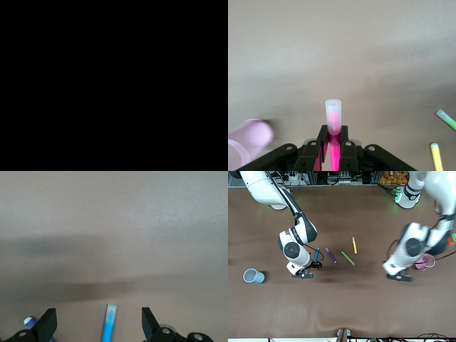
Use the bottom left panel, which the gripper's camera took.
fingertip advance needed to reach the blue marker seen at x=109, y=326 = 9 centimeters.
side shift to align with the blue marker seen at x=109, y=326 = 1 centimeter right.
